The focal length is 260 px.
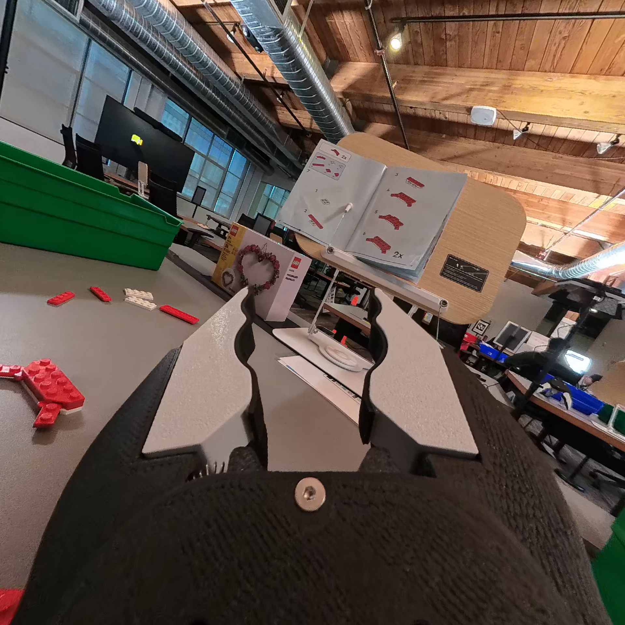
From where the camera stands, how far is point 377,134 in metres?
4.561

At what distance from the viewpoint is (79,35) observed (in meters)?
4.737

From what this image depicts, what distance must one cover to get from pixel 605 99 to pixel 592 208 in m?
2.509

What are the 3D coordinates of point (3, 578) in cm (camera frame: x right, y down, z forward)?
(-11.2, 9.7, 9.5)

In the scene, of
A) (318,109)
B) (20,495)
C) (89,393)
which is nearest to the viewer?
(20,495)

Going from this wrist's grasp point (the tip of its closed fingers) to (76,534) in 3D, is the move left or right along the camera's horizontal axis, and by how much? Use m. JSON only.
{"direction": "left", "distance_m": 0.043}

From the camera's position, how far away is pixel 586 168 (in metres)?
3.270

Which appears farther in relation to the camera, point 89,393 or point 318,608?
point 89,393

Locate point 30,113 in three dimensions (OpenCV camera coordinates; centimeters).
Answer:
(-501.3, -354.8, 466.6)

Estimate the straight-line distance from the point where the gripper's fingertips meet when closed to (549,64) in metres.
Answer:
3.950

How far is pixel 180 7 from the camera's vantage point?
3893 millimetres

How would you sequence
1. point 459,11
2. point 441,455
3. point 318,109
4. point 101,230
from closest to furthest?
point 441,455 < point 101,230 < point 459,11 < point 318,109

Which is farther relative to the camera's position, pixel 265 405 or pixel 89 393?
pixel 265 405

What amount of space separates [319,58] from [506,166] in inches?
117.75

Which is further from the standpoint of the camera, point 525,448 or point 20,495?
point 20,495

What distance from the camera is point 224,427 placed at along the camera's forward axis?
66mm

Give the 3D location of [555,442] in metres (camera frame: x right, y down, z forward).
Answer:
(3.207, 1.721, 3.461)

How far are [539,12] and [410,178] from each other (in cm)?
328.9

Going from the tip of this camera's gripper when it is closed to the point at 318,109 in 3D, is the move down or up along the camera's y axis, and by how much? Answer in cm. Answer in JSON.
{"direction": "up", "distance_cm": 258.3}

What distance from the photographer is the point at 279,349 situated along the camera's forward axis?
40.4 centimetres

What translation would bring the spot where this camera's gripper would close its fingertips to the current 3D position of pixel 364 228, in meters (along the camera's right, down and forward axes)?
(0.082, -0.120, 0.262)

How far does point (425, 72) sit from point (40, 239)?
4.193 meters

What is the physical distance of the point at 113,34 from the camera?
14.614 feet

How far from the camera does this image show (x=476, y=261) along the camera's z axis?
0.421m

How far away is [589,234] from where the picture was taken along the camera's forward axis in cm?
419.0

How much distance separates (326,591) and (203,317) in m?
0.386

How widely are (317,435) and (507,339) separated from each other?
3523 millimetres
